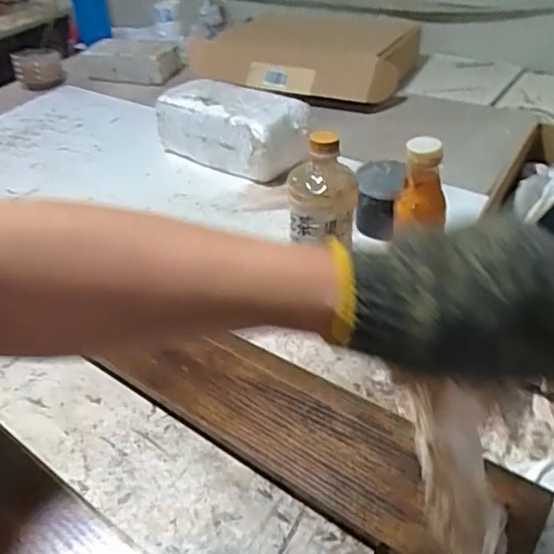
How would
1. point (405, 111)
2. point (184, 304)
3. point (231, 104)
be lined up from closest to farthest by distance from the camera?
point (184, 304) → point (231, 104) → point (405, 111)

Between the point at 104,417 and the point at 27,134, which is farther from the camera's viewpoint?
the point at 27,134

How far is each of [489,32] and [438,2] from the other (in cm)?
13.3

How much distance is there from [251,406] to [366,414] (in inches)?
4.22

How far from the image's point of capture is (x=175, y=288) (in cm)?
26.3

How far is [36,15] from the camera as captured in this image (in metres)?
2.35

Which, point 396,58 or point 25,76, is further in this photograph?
point 25,76

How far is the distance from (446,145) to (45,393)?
813 mm

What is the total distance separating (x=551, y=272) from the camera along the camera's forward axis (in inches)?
9.71

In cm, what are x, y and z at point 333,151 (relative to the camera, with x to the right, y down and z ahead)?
(5.4, -12.2, 57.0)

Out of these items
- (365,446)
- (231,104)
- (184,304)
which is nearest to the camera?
(184,304)

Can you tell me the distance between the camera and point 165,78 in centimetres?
132.6

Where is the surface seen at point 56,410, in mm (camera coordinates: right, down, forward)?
(-225, 136, 578)

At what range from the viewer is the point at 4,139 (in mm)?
1181

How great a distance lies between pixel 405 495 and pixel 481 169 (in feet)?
2.48

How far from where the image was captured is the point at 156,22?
1550 millimetres

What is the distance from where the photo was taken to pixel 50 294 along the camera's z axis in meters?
0.26

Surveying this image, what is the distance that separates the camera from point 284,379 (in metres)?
0.56

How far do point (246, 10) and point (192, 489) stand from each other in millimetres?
1418

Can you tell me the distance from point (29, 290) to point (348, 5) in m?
1.16

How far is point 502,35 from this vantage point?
130.6 cm

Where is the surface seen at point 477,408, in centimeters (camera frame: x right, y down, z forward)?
(11.1, 7.3, 32.3)

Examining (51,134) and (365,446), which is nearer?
(365,446)
